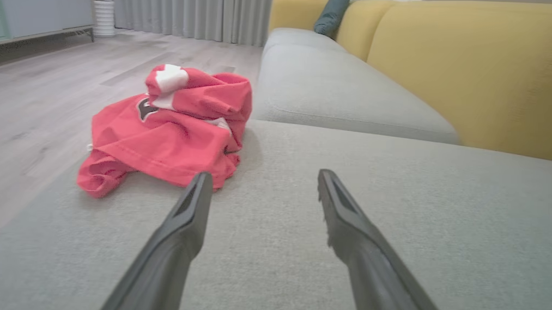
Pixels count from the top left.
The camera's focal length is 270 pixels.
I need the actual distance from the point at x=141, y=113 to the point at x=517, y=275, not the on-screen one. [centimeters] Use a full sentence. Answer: Going straight from the point at x=141, y=113 to the point at x=517, y=275 covers 46.4 cm.
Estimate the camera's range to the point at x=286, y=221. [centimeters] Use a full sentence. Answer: The camera is separated from the point at x=286, y=221 by 27.2 cm.
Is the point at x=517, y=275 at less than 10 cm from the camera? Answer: no
